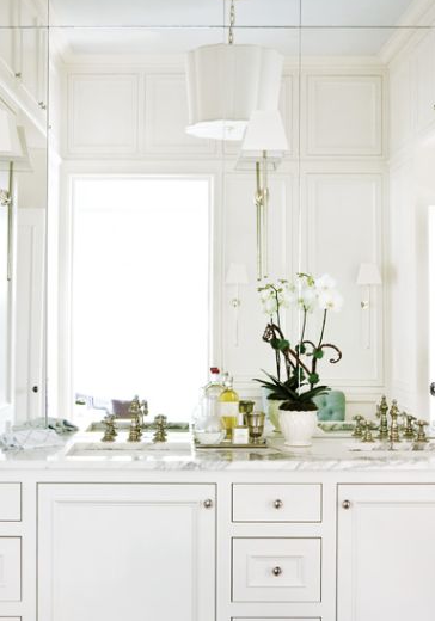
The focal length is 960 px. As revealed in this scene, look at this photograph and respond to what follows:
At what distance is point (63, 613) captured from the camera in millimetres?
3125

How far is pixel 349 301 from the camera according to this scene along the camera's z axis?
11.1 ft

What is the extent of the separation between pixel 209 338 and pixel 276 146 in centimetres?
72

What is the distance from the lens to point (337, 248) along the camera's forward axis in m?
3.39

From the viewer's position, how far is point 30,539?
10.2ft

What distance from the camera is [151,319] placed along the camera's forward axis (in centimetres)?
343

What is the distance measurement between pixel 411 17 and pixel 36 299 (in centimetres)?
169

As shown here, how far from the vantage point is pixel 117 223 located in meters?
3.43

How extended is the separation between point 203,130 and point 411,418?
1264 millimetres

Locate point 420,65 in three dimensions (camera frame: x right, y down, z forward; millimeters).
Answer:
(737, -894, 3387)

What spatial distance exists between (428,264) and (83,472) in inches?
54.3

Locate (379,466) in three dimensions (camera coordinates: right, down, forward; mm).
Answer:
(511, 487, 3048)

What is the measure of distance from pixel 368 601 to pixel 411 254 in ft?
3.83

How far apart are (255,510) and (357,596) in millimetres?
417

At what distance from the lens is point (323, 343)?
3396mm

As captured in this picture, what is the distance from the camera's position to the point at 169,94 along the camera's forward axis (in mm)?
3402

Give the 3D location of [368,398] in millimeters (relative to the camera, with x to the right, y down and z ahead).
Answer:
(538, 309, 3418)

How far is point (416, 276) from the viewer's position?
3.40m
